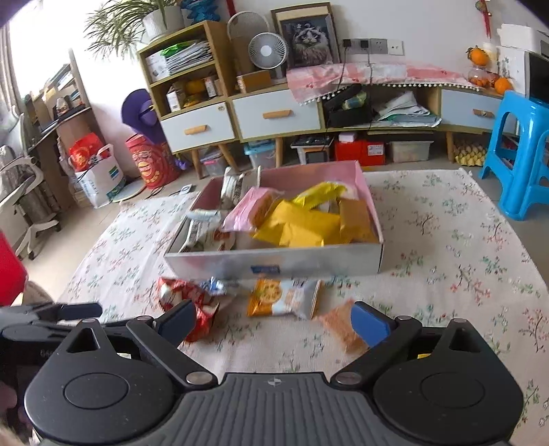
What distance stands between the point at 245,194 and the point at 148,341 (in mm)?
329

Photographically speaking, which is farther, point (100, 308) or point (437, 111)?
point (437, 111)

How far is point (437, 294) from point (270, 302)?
0.179 meters

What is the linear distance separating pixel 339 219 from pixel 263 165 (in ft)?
3.410

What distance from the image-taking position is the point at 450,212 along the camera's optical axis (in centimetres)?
31.5

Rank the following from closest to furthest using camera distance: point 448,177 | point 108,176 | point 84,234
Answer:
1. point 448,177
2. point 84,234
3. point 108,176

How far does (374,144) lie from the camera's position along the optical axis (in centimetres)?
103.0

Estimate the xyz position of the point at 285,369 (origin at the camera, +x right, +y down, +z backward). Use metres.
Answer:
(0.009, 0.113, -0.209)

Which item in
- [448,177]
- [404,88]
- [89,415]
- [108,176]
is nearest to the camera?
[89,415]

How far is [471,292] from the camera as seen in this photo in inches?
8.51

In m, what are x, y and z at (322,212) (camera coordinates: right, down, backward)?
(0.055, -0.035, -0.297)

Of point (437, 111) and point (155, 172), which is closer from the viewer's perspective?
point (437, 111)

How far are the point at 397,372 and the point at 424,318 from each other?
201mm

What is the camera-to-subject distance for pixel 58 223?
4.750 ft

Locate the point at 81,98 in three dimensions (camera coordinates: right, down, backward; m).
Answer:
(-1.456, -1.079, -1.260)

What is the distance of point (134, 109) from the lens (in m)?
1.088

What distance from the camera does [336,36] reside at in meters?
0.908

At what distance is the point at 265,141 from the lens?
1.215m

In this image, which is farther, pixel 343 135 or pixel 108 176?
pixel 108 176

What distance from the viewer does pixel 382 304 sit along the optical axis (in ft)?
0.781

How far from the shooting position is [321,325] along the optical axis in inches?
9.29

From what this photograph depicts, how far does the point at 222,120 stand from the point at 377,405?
3.971ft

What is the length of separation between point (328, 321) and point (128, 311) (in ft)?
0.875
